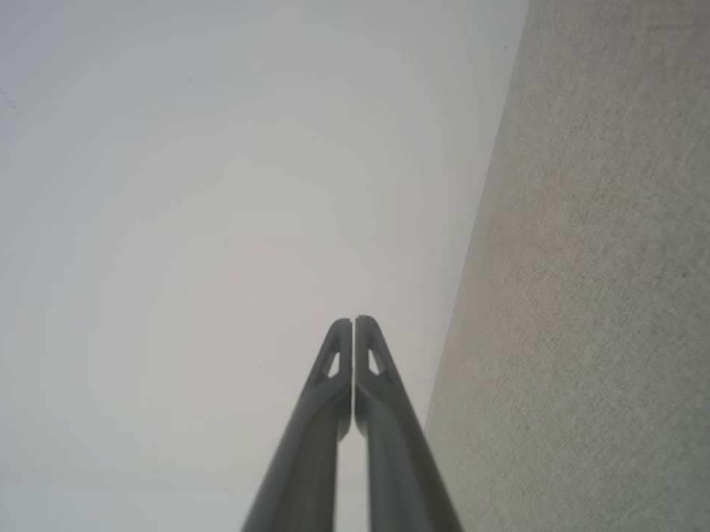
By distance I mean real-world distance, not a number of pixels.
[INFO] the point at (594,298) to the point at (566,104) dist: 4.8 inches
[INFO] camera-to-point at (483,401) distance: 13.0 inches
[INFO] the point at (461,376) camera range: 15.8 inches
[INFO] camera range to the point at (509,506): 10.9 inches
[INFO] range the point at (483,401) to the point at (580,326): 6.2 inches
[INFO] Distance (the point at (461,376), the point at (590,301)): 9.1 inches
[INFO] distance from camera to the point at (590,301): 7.7 inches
